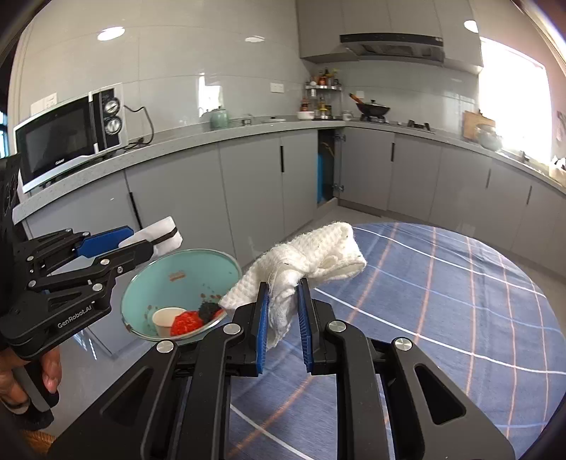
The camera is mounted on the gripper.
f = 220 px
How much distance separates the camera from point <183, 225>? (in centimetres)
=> Around 79.2 centimetres
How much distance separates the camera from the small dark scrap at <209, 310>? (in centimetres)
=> Around 43.6 centimetres
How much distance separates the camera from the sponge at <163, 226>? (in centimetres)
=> Around 16.2 centimetres
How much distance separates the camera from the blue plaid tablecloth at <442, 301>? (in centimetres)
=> Around 24.1 centimetres
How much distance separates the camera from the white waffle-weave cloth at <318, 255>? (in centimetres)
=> Around 11.9 centimetres
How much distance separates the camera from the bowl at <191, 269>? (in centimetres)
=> Around 42.4 centimetres
